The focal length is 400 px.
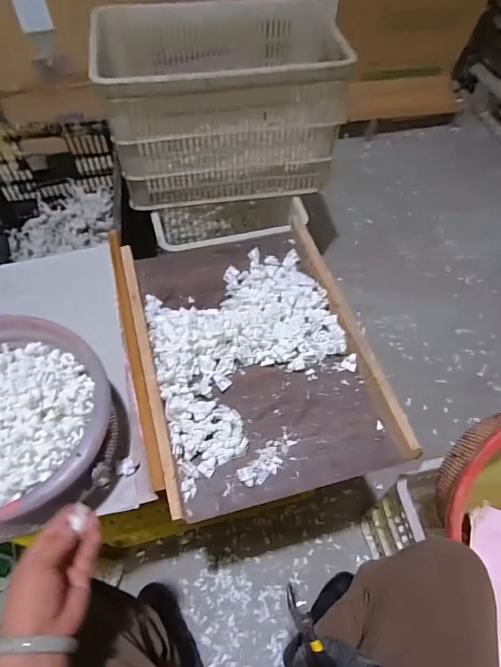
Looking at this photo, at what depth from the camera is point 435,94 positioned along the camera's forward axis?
196.6cm

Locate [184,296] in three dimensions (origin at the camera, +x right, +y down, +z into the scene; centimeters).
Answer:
(-13.5, -6.2, 86.7)

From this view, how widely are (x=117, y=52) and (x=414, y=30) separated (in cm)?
126.9

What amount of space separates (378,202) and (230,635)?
5.340ft

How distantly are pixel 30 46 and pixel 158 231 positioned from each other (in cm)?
93.8

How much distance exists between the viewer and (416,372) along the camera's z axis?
4.072 feet

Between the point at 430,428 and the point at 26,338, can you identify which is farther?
the point at 430,428

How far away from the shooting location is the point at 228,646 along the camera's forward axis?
0.76 m

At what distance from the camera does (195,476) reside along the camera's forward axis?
23.87 inches

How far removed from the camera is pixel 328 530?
3.023 feet

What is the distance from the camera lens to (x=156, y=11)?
1.26m

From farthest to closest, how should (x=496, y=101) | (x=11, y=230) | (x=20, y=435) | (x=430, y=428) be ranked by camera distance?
(x=496, y=101) > (x=11, y=230) > (x=430, y=428) > (x=20, y=435)

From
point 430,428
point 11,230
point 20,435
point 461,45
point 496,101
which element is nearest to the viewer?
point 20,435

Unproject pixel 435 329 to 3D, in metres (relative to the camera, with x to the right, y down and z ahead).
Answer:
(0.619, 0.007, 1.351)

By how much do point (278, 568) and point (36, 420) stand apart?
636mm

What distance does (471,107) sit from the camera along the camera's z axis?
2.28 meters

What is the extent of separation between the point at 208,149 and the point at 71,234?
461mm

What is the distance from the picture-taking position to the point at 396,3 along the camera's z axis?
1.77 meters

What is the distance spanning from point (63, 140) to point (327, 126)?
2.479 feet

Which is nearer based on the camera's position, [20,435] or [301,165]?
[20,435]

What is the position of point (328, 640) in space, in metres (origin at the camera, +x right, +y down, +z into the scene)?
(0.083, 0.325, 0.361)

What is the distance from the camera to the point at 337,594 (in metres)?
0.76
